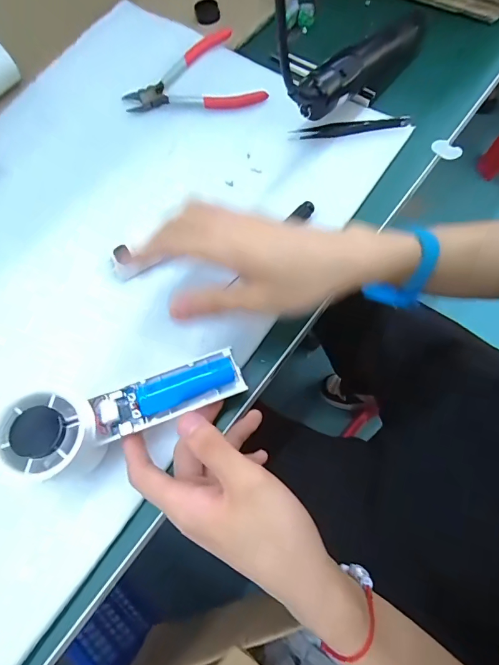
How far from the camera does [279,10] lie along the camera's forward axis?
0.240 m

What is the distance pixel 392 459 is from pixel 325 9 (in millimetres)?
557

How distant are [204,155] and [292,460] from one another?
384mm

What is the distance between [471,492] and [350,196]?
1.188 ft

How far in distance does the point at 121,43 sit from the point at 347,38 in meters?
0.277

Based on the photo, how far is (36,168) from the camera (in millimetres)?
392

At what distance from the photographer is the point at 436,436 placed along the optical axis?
442 mm

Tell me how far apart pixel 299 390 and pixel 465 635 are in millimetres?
613

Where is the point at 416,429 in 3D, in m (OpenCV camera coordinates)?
(0.207, 0.120, 0.450)

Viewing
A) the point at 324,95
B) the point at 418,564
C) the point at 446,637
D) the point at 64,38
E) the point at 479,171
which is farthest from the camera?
the point at 479,171

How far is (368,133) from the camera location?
36.2 cm

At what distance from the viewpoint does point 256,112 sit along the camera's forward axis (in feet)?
1.287

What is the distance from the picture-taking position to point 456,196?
3.738 ft

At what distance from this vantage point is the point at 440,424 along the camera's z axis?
0.441 m

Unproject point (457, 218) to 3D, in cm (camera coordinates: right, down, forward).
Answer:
(65.8, -36.2, 115.3)

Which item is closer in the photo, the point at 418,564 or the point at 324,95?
the point at 324,95

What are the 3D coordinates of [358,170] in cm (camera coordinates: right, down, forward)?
(11.6, -17.2, 38.7)

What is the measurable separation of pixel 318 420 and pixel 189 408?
73.4 centimetres

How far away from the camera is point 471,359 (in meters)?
0.424

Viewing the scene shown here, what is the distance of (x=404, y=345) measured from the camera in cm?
44.7

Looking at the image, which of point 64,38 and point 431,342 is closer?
point 431,342

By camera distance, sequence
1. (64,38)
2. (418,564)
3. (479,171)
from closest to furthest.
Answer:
(418,564), (64,38), (479,171)
